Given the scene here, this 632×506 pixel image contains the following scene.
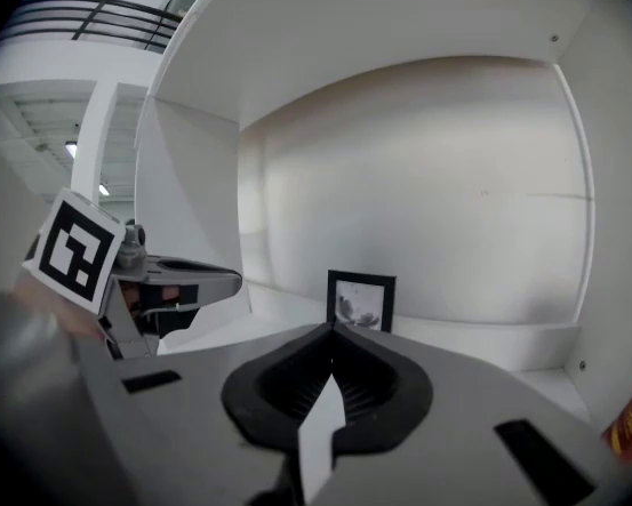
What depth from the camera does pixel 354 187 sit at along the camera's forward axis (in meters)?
0.303

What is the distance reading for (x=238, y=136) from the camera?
1.215ft

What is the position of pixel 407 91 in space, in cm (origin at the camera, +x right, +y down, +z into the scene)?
(15.3, -28.2, 20.2)

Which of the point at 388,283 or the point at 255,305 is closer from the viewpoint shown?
the point at 388,283

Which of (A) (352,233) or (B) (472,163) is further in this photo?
(A) (352,233)

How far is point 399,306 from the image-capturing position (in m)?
0.282

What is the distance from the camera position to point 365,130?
26.8 centimetres

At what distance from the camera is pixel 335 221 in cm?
34.1

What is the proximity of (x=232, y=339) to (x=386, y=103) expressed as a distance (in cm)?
55.2

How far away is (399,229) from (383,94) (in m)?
0.257

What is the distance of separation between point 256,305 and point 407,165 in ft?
1.507

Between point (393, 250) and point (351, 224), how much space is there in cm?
9.4

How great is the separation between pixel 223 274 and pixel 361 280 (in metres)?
0.188

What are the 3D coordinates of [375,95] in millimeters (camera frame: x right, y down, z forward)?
(105, -297, 238)

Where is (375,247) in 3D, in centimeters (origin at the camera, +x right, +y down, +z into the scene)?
(10.7, -1.0, 29.7)

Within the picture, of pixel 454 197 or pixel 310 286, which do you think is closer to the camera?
pixel 454 197

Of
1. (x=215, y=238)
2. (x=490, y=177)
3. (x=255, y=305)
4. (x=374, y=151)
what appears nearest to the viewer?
(x=490, y=177)

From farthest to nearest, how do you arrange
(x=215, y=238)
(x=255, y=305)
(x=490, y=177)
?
(x=255, y=305)
(x=215, y=238)
(x=490, y=177)

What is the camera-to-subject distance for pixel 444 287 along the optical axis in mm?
231

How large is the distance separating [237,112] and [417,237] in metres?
0.467

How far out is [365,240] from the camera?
0.307m

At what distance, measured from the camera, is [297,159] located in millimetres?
378

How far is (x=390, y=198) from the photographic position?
0.872 ft
